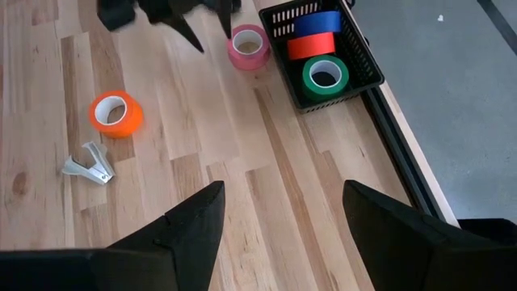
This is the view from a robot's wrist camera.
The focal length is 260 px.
Question: In a horizontally flipped copy of this photo, which side of the orange roll @ (x=117, y=129) would the pink tape roll @ (x=248, y=33) be on: right or left?
Answer: left

Question: If the robot exchanged the positions of the orange roll @ (x=117, y=129) and the green roll @ (x=324, y=64), would the green roll @ (x=324, y=64) appear on the right or left of the orange roll @ (x=117, y=129)?
Answer: left

Question: Suppose a haze effect is added that grows stronger toward the bottom of the picture; which of the orange roll @ (x=117, y=129) or the green roll @ (x=324, y=64) looks hazier?
Answer: the orange roll

